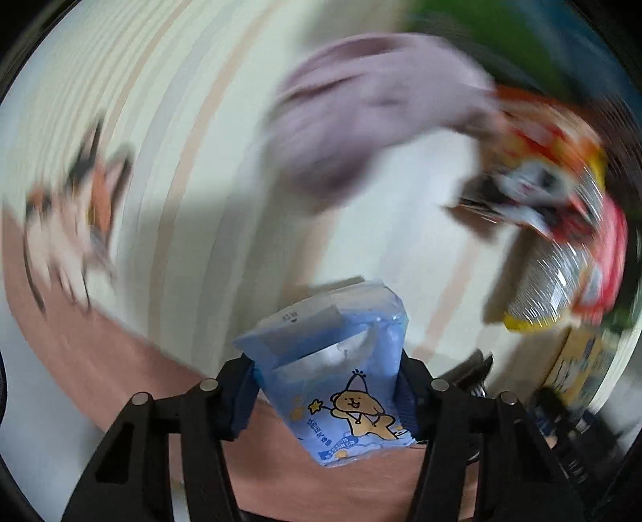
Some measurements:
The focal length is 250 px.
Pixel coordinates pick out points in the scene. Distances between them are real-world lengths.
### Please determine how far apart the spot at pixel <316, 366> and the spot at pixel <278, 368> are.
1.6 centimetres.

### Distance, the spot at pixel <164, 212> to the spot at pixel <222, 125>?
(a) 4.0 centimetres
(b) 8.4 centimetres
(b) 8.4 centimetres

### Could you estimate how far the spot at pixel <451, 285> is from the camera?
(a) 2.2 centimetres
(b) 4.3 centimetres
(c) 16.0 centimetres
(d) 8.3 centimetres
(c) 16.0 centimetres

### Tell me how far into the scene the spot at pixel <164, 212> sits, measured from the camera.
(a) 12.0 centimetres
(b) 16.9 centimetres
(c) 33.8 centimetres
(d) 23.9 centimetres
(b) 16.9 centimetres

